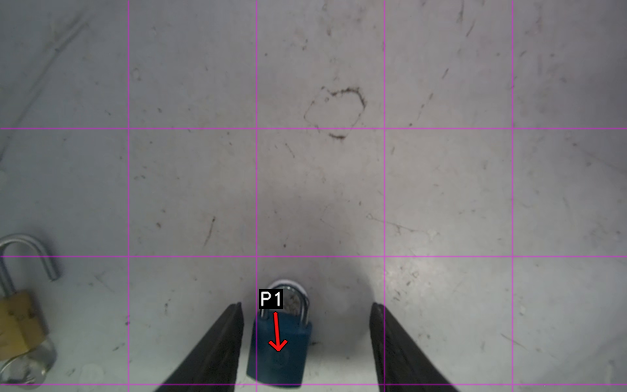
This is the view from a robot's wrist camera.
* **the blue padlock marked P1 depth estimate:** 9.1 cm
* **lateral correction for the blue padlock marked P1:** Left
